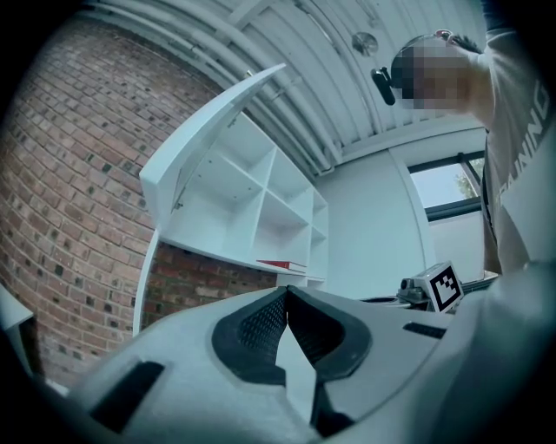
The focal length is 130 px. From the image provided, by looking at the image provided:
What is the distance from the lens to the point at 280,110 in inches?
37.55

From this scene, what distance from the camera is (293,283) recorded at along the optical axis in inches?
29.10

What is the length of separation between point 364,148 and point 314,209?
1.05 m

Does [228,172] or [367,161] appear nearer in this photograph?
[228,172]

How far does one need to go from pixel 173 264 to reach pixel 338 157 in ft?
5.46

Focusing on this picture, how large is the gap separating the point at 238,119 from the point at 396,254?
1.48 m

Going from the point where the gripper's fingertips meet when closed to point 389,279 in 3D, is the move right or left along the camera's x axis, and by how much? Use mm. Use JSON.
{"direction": "right", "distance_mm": 897}

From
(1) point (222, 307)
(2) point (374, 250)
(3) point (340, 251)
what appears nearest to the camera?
(1) point (222, 307)

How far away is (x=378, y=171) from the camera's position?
4.095ft

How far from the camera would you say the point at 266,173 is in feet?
2.00

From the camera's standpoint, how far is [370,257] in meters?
1.04

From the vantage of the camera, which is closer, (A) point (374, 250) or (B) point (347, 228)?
(A) point (374, 250)

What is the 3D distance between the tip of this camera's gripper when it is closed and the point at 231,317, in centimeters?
6.1

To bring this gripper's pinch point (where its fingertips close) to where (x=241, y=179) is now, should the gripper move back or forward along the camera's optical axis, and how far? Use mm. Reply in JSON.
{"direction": "forward", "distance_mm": 412}

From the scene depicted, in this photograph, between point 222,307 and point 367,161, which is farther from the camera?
point 367,161

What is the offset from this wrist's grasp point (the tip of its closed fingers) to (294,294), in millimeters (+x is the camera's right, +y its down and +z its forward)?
(2, 2, -17)

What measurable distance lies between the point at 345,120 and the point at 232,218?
5.456 feet

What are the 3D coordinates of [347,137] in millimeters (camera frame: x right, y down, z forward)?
(858, -1097, 1427)

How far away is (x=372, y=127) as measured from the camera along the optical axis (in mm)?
1220

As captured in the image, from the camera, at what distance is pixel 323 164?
1.42 meters

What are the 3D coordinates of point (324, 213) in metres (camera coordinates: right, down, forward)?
(0.386, -0.072, 1.126)

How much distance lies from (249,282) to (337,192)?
137.7 cm

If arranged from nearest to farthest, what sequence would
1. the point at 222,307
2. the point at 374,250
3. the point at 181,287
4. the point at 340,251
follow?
the point at 222,307 < the point at 181,287 < the point at 374,250 < the point at 340,251

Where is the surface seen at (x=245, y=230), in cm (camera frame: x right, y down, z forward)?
(-14.2, 3.4, 52.1)

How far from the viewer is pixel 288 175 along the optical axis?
88.3 centimetres

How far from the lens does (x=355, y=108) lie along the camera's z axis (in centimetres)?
107.8

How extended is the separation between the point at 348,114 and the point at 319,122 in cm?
56.5
